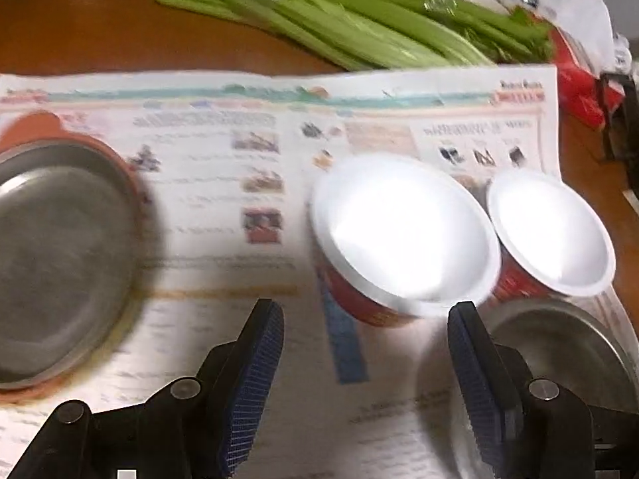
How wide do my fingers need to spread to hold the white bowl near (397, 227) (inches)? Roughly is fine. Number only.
4
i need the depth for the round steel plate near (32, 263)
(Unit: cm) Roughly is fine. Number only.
16
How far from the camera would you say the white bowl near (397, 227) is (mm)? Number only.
274
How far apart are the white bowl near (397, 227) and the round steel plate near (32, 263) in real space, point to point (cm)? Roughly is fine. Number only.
23
